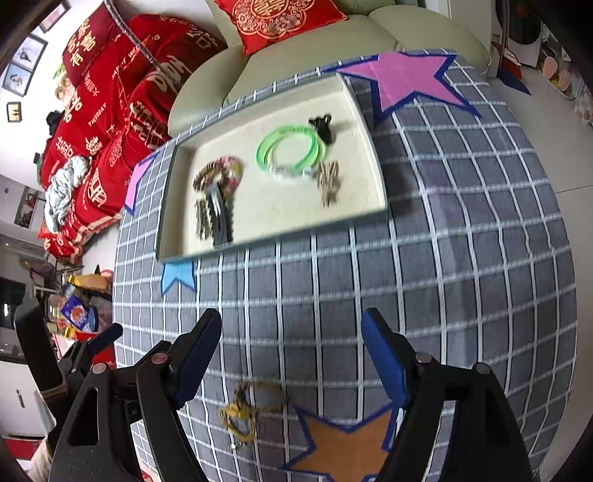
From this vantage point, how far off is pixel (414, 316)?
17.5 cm
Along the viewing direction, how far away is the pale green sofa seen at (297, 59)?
46.1 cm
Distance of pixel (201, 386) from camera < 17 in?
Yes
